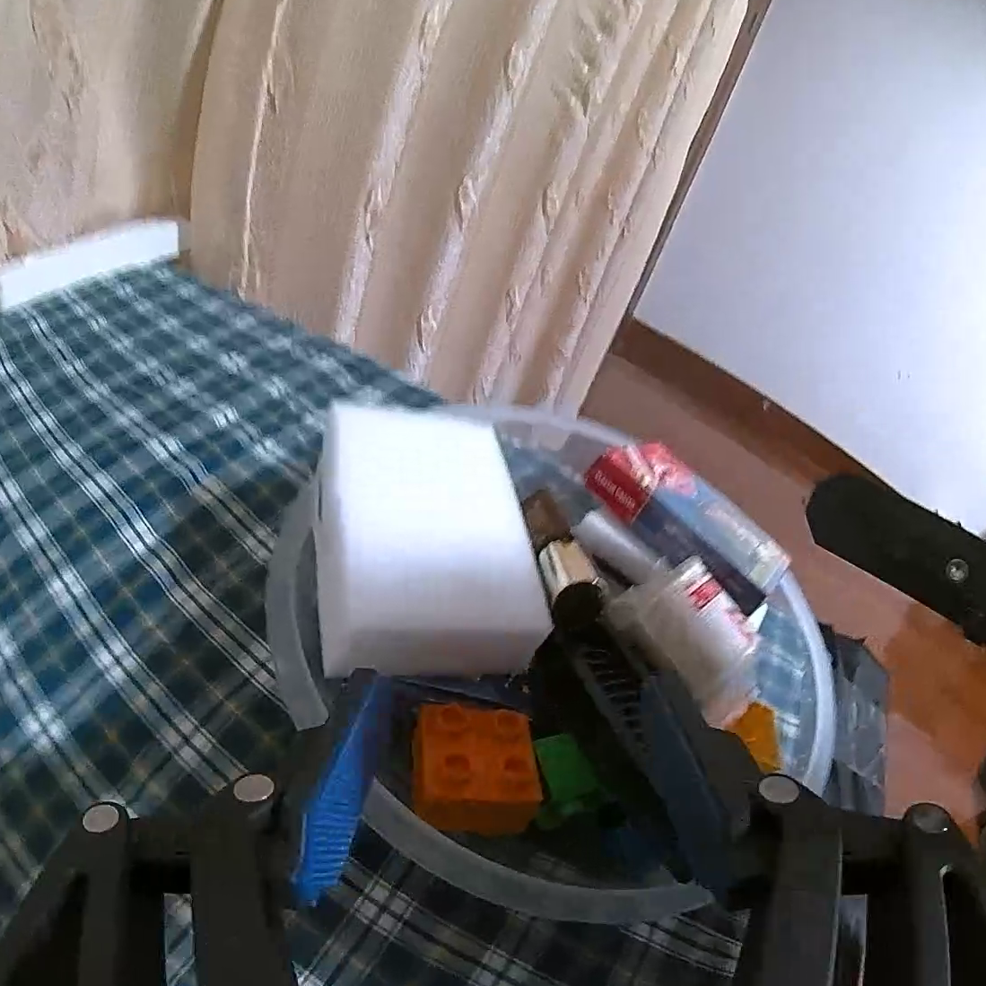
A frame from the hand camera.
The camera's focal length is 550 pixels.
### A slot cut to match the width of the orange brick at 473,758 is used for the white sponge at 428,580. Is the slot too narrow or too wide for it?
Too narrow.

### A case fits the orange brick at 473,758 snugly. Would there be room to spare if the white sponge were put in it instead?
No.

